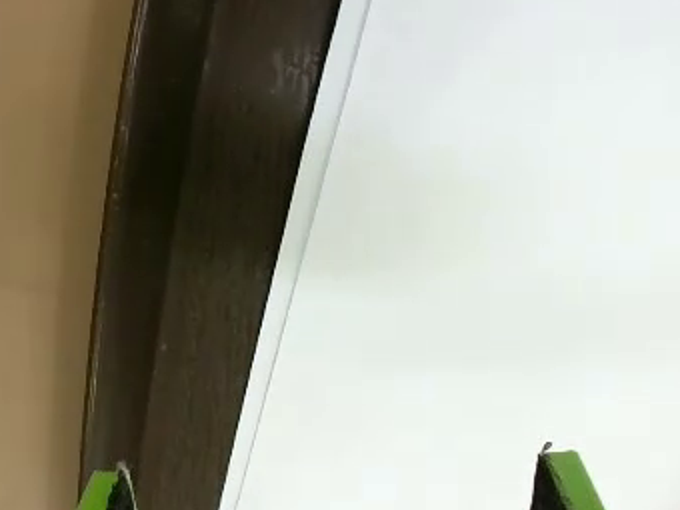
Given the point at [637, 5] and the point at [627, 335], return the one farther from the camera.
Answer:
the point at [627, 335]
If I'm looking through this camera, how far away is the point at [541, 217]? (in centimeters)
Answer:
~21.7 cm
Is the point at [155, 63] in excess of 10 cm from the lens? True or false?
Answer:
true
